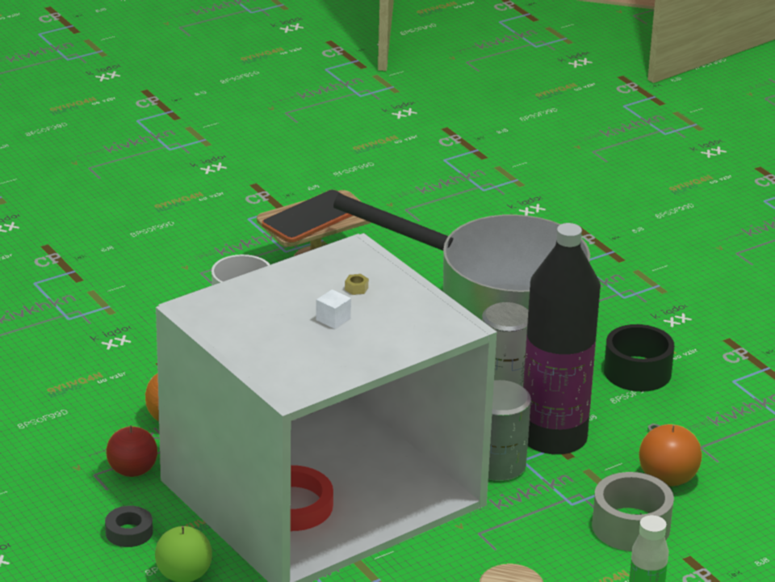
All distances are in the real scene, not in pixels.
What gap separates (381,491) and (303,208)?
22.69 inches

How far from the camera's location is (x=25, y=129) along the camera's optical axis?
387.2 centimetres

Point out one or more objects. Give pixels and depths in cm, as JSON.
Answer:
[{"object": "bottle", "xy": [561, 346], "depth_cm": 309.6}]

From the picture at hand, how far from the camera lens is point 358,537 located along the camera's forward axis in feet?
9.884

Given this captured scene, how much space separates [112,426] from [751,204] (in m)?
1.087

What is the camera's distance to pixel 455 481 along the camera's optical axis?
10.216ft

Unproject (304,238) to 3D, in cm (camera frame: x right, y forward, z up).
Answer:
(-11.6, 347.4, 7.4)

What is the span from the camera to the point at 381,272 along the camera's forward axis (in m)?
3.059

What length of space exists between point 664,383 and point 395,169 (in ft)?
2.203

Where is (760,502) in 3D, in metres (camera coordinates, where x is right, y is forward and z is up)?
(0.467, 3.112, -0.265)

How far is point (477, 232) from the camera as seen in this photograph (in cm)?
346.1

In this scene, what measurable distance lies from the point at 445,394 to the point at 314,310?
0.690ft

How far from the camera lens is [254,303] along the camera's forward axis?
2.993 meters

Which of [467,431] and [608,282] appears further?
[608,282]

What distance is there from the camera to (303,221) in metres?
3.494

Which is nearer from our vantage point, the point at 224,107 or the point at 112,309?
the point at 112,309

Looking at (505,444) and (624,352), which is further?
(624,352)

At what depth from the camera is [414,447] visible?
3172 millimetres
